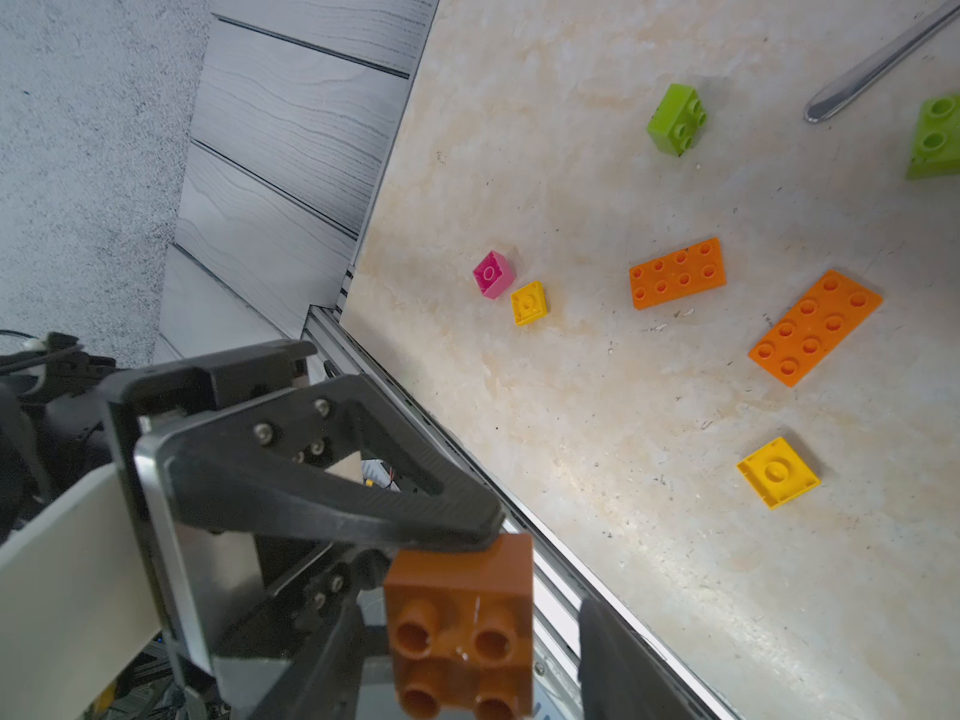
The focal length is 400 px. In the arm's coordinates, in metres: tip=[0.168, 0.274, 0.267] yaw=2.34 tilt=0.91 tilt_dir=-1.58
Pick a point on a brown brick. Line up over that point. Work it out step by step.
Brown brick: at (459, 629)
Where the gripper would land: (474, 611)
Offset right in the picture: about 0.006 m (measured in the arm's xy plane; from this camera angle, the point appears left of the landing spot)
Offset up in the picture: about 0.002 m
Picture right, in the arm's axes = (cos(yaw), sin(yaw)) = (cos(2.34), sin(2.34)) = (-0.696, 0.718)
Picture up, in the arm's axes = (-sin(yaw), cos(yaw)) = (-0.718, -0.696)
Move = offset right * picture right + offset up * picture up = 0.006 * (-0.696, 0.718) + 0.002 * (-0.718, -0.696) = (-0.006, 0.003) m
Target = tip + move = (0.168, 0.274) + (-0.006, 0.003) = (0.162, 0.277) m
Distance to move = sqrt((-0.006)^2 + 0.003^2) = 0.007 m
Lined up to begin with (within 0.02 m)? 0.007 < 0.02, so yes
